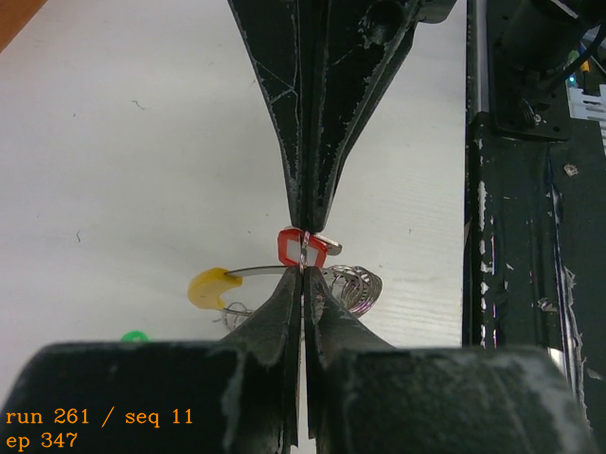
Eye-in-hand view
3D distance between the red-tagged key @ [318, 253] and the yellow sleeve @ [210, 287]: 5.5 centimeters
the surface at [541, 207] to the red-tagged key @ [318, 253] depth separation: 15.8 centimeters
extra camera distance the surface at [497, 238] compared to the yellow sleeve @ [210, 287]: 12.9 centimeters
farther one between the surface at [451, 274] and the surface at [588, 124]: The surface at [588, 124]
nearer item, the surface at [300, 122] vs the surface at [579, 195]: The surface at [300, 122]
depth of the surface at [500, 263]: 28.9 centimeters
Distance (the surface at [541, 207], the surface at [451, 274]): 10.1 centimeters
